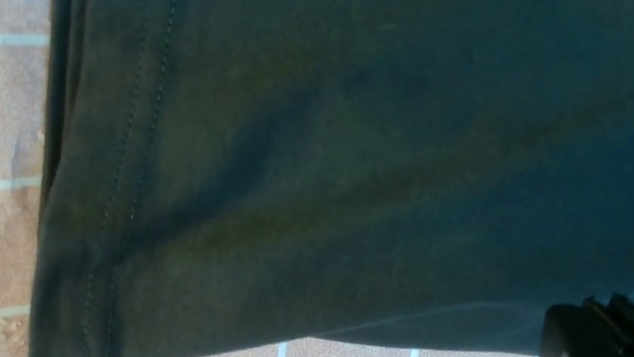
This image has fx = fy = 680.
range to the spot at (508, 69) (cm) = 19.9
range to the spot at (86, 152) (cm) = 19.6
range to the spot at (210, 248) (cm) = 20.3
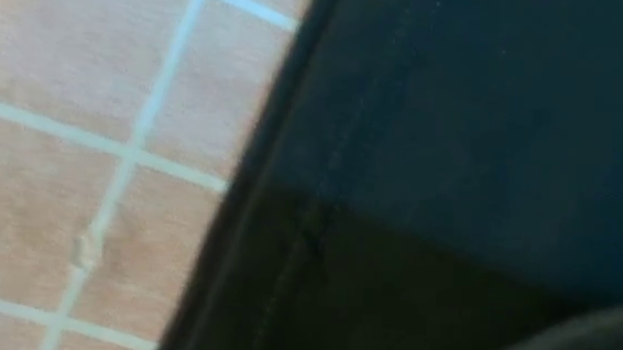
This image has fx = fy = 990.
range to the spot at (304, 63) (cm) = 22.1
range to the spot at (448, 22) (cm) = 22.6
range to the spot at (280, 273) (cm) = 22.6
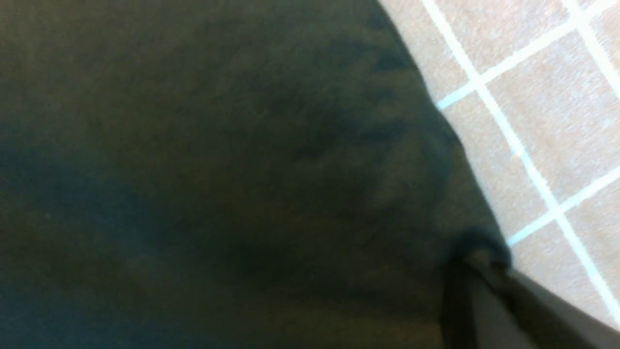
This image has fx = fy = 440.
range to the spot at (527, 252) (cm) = 13.8
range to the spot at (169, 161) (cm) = 13.8
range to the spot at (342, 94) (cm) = 13.5
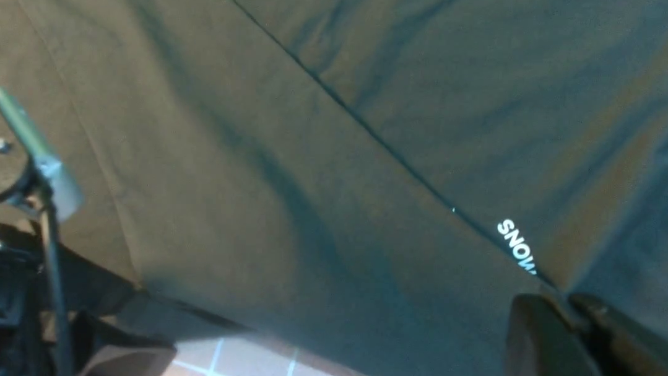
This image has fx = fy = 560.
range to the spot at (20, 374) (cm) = 24.1
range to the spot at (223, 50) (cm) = 39.7
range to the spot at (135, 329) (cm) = 34.9
